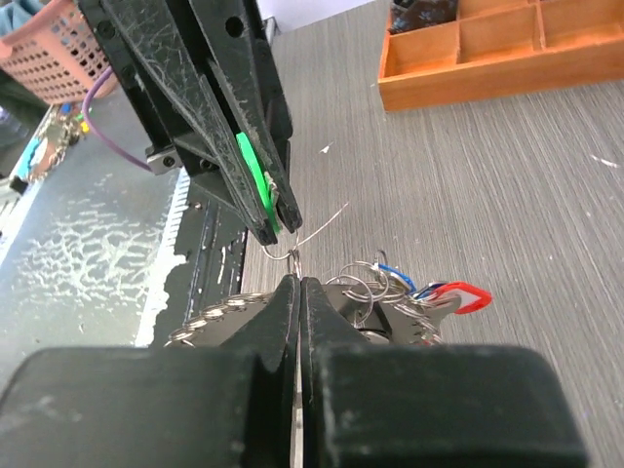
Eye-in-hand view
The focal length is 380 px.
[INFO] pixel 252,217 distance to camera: 13.7 centimeters
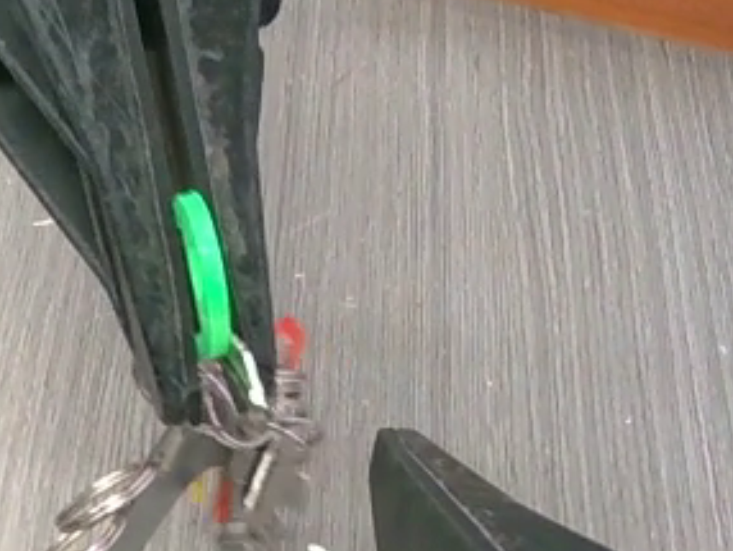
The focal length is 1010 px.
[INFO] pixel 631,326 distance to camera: 42.3 centimeters
